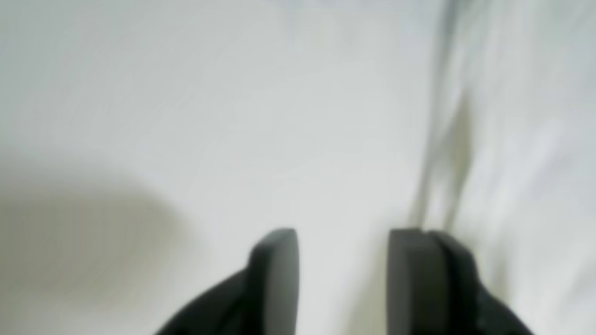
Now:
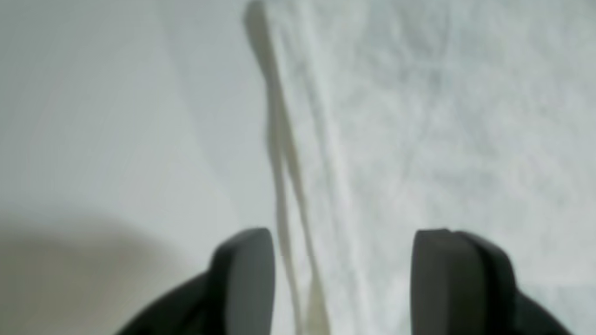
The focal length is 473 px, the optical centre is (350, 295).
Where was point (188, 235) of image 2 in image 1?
[341, 12]
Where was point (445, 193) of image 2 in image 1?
out of view
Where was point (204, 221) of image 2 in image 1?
[362, 3]
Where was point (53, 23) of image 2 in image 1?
out of view
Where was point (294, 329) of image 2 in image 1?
[427, 150]
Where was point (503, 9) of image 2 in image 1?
out of view
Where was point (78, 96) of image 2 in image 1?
out of view
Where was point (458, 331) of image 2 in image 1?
on the gripper
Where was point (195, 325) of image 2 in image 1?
on the gripper
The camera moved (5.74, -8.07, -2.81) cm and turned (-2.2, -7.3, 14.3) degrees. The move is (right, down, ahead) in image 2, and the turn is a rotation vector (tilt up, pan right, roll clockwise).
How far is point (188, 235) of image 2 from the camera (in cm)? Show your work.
Match in image 1: (341, 12)
Lens distortion: small
Corrected for the turn = (341, 12) rotated by (2.2, 7.3, -14.3) degrees = (328, -8)
Parallax in y = -8 − 235 = -243 px
Pixels from centre = -8 − 295 = -303 px
Depth = (focal length × move down − pixels from centre × move ahead) ÷ parallax = (473 × (-8.07) − (-303) × (-2.81)) ÷ (-243) = (-3817.11 − 851.43) ÷ (-243) = -4668.54 ÷ (-243) = 19.2 cm
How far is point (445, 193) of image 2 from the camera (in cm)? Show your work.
Match in image 1: out of view, so can't triangulate
Depth ≈ 19.0 cm
